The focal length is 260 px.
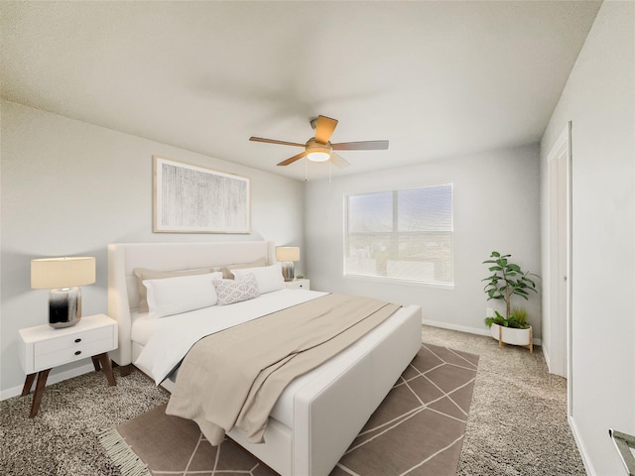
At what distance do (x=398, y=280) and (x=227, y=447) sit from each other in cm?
342

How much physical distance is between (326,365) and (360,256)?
3.34m

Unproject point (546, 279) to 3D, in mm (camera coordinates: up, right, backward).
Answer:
(-460, 2555, -2934)

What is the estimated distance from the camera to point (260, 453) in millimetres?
1496

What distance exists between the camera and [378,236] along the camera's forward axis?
4.69 metres

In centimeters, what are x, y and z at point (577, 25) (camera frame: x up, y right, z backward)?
(120, 147, -148)

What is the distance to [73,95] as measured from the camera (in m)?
2.18

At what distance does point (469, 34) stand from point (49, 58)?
2.68 m

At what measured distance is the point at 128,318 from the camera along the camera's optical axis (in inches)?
103

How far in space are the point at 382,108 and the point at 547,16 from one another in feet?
3.91

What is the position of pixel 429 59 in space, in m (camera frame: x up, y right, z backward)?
(1.20, 0.75, -1.76)

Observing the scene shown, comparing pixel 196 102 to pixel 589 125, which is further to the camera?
pixel 196 102

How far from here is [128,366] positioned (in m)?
2.67

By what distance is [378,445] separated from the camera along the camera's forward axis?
1.71m

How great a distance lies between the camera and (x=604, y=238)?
4.46 ft

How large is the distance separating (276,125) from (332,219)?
2.60 meters

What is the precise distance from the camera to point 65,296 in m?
2.28

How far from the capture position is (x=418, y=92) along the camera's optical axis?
2.17m

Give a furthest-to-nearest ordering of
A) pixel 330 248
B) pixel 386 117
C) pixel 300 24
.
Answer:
pixel 330 248
pixel 386 117
pixel 300 24

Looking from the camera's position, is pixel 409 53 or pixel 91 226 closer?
pixel 409 53

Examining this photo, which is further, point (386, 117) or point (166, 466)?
point (386, 117)

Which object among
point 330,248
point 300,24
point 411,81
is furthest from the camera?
point 330,248

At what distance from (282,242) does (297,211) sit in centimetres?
75
